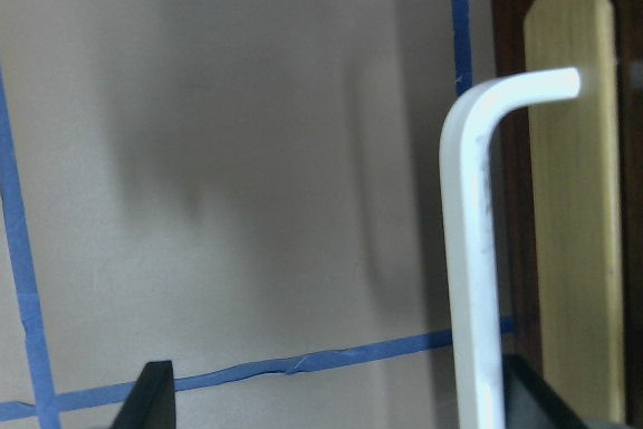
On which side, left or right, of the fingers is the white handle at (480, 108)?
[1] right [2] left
1
